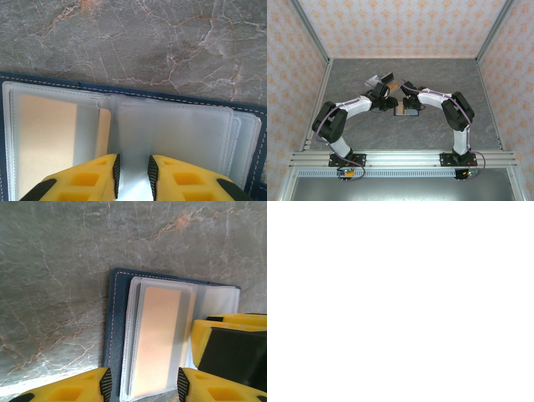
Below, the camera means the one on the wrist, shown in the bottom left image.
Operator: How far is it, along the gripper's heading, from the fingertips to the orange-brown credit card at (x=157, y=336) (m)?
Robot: 0.048
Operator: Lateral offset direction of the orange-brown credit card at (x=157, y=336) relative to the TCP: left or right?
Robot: right
